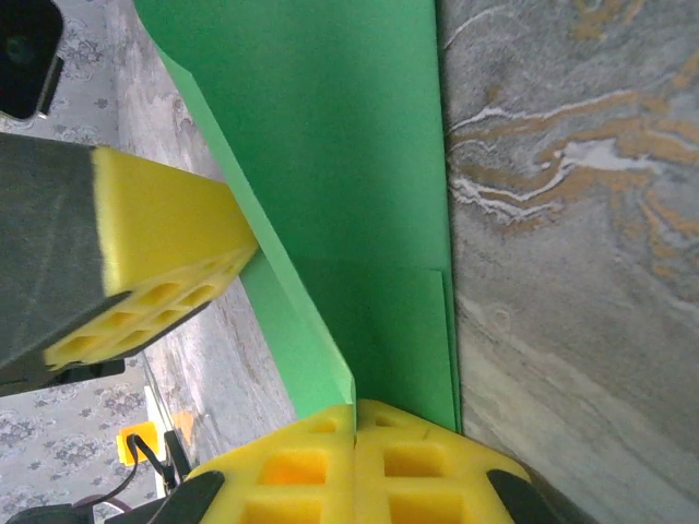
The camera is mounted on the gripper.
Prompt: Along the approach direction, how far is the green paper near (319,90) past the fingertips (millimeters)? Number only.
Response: 19

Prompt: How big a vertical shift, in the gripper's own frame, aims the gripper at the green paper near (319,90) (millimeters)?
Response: 67 up

